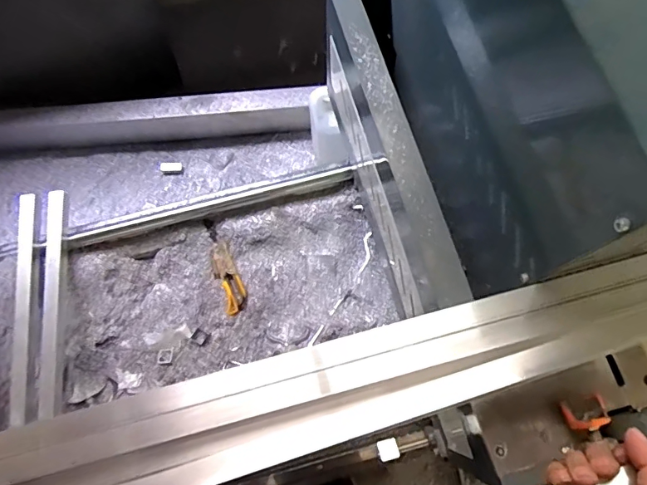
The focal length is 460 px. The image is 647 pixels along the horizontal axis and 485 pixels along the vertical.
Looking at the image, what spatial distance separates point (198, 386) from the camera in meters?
0.468

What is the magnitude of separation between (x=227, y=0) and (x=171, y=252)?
847mm

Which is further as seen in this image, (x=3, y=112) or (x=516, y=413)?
(x=3, y=112)

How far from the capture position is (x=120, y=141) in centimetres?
148.9

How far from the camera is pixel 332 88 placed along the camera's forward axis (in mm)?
890

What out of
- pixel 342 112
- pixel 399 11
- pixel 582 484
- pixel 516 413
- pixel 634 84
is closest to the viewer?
pixel 634 84

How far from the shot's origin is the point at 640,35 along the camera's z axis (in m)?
0.316

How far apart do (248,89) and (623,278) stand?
1.292m

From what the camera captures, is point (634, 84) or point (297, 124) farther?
point (297, 124)

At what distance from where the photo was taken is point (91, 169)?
1507mm

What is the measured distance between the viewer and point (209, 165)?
157.6 centimetres

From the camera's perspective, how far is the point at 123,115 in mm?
1386

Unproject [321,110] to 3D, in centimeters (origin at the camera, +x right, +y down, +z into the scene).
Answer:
(-0.7, -37.2, 130.5)

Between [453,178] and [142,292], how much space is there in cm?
62.8

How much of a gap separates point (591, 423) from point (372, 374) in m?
0.223

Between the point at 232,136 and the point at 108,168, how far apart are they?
1.361 ft

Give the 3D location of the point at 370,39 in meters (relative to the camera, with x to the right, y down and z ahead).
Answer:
(0.067, -0.294, 0.673)

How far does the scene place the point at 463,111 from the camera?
0.761m

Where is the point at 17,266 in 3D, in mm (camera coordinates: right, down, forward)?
(-539, 42, 819)

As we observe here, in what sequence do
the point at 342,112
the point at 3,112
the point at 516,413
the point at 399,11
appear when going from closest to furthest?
the point at 516,413
the point at 399,11
the point at 342,112
the point at 3,112

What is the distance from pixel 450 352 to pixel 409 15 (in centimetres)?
52.9

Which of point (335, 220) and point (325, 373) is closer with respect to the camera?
point (325, 373)

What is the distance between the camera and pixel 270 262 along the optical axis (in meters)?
0.919
